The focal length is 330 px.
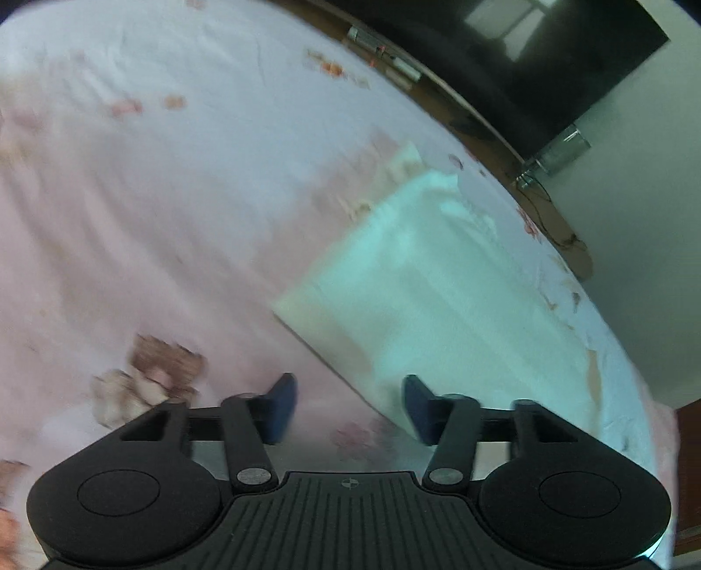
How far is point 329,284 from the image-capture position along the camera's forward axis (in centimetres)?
15.4

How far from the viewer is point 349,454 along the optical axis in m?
0.121

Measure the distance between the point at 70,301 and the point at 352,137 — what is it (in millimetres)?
232

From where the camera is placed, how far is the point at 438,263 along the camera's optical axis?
0.213m

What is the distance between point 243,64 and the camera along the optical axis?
21.5cm

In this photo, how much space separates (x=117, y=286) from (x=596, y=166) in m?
1.299

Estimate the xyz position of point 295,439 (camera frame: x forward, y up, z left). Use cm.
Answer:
(11.3, -5.0, 2.0)

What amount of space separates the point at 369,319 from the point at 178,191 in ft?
0.365

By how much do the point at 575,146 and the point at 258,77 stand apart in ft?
3.304

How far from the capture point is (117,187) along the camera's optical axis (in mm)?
115

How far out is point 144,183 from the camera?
12.4cm

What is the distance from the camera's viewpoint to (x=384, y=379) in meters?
0.146

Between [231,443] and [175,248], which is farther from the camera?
[175,248]

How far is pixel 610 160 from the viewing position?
798 millimetres

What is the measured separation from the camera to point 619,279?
3.325 ft

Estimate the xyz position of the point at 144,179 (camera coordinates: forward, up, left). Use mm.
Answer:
(125, 59, 97)

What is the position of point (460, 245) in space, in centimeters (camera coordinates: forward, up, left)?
(24.5, 4.5, -8.6)

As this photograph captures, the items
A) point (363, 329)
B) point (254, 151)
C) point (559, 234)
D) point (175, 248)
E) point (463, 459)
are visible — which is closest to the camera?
point (463, 459)

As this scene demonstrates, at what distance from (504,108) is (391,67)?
345 millimetres

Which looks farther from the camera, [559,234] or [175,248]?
[559,234]

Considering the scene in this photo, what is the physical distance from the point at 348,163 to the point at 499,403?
193mm

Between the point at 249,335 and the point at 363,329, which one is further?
the point at 363,329

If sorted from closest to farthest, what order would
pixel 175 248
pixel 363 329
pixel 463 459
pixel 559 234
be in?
pixel 463 459 < pixel 175 248 < pixel 363 329 < pixel 559 234
